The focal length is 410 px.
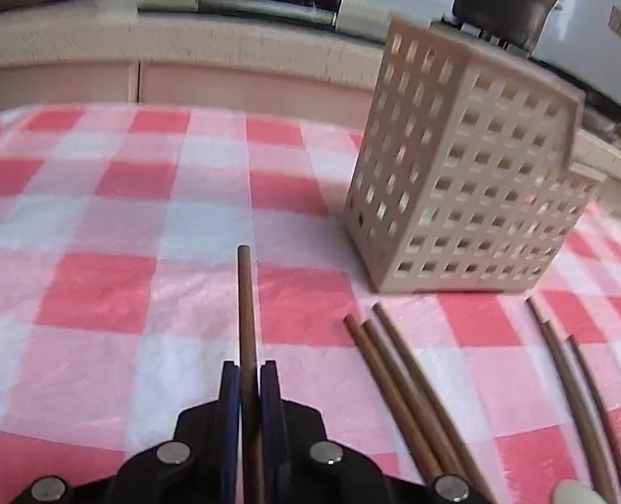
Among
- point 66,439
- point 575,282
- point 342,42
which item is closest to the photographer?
point 66,439

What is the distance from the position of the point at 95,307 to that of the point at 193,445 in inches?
5.33

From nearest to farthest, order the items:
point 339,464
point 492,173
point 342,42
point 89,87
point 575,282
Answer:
point 339,464, point 492,173, point 575,282, point 89,87, point 342,42

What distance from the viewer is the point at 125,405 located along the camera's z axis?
0.146 metres

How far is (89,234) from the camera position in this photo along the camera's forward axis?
22.0cm

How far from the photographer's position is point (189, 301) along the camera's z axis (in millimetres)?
199

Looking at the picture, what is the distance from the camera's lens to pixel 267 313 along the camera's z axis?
20.7 cm

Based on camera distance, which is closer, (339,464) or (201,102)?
(339,464)

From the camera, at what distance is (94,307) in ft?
0.590

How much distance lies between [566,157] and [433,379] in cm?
14.7

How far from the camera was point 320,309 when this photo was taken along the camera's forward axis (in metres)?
0.218

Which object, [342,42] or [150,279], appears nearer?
[150,279]

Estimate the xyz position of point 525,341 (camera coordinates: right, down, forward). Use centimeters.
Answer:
(14.5, 5.6, 23.9)

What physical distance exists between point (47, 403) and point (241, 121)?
1.103ft

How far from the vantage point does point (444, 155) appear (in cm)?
18.1

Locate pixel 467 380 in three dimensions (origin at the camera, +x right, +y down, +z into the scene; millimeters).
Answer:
(87, 68, 202)

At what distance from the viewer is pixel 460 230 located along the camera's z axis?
217 mm

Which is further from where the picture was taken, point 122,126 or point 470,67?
point 122,126

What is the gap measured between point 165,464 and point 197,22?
406mm

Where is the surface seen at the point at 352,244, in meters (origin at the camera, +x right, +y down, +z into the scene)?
(0.028, -0.005, 0.273)

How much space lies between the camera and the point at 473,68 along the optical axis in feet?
0.502

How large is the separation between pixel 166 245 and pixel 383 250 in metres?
0.126

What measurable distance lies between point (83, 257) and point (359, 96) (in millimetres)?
329
